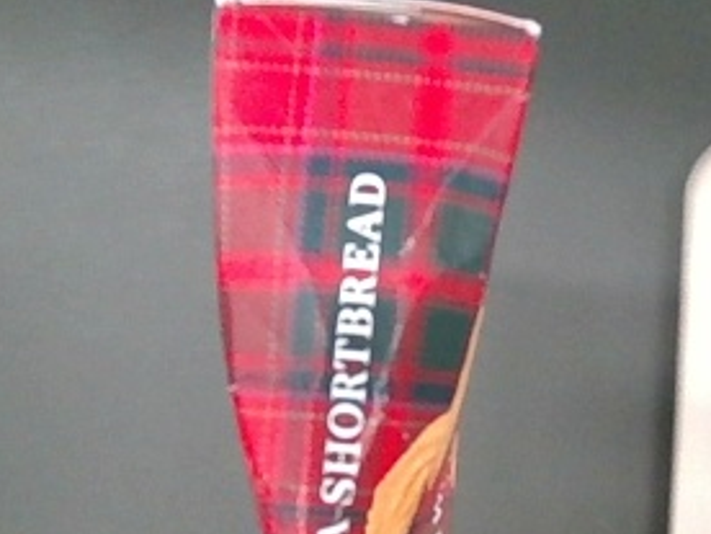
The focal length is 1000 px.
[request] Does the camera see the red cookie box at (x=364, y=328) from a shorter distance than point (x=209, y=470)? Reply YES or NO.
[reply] YES
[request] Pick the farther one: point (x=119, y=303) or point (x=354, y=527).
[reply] point (x=119, y=303)
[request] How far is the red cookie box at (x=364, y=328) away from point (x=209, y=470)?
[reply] 17.6 inches
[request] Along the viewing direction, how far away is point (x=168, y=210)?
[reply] 21.6 inches
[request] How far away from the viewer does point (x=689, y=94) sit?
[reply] 20.3 inches
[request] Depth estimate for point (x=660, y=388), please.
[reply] 20.7 inches
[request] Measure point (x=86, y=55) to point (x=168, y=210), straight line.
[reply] 3.5 inches
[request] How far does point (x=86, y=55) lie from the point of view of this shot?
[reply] 21.6 inches
